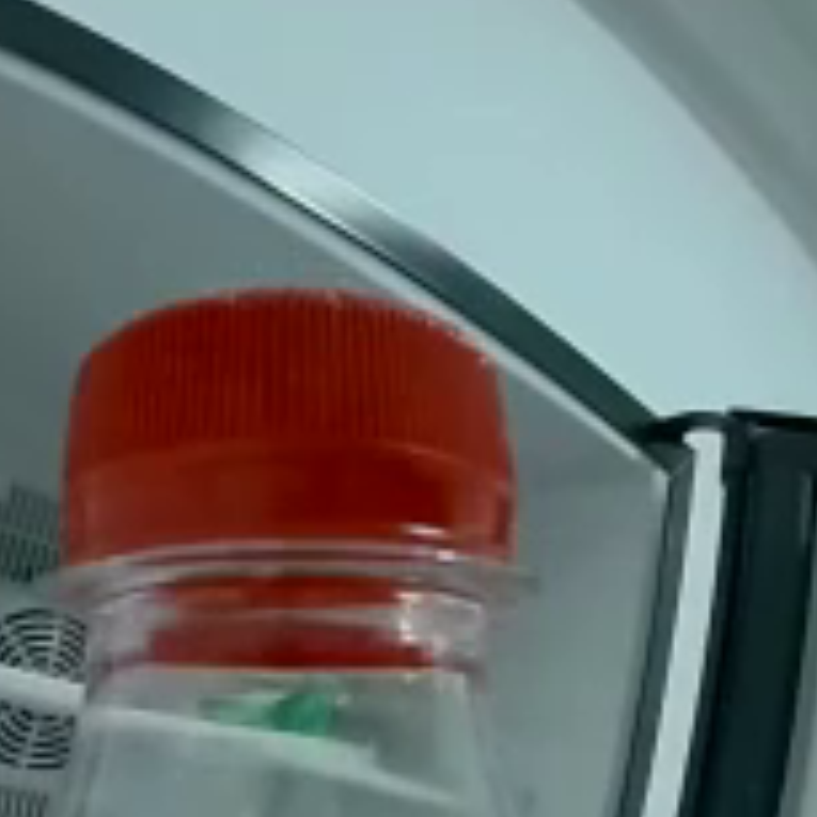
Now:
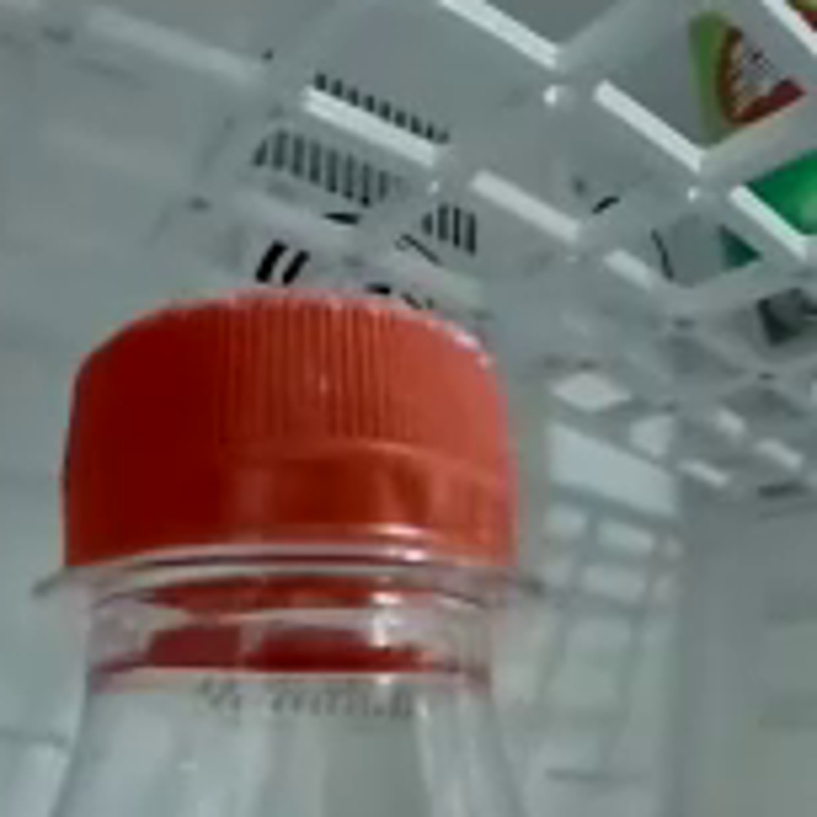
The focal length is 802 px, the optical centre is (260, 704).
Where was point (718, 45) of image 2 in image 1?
hidden
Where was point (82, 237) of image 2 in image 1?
out of view
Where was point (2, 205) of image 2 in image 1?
out of view
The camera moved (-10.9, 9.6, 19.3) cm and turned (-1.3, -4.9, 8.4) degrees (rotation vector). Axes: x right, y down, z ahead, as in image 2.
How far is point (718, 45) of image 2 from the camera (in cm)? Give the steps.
Same point in image 1: hidden, so can't triangulate
Depth: about 14.8 cm
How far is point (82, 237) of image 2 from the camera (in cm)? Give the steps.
Same point in image 1: out of view, so can't triangulate
Depth: about 17.9 cm
